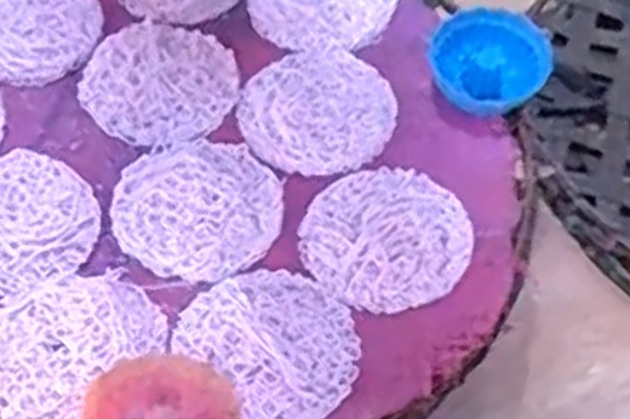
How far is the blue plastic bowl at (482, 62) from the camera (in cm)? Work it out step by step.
Edge pixels: (427, 61), (554, 61)
Actual span ≈ 6.7 cm
Span in the image = 554 − 427 = 127 px
Focal length ≈ 930 px
Distance = focal length × actual span / span in the image = 930 × 6.7 / 127 = 49.1 cm
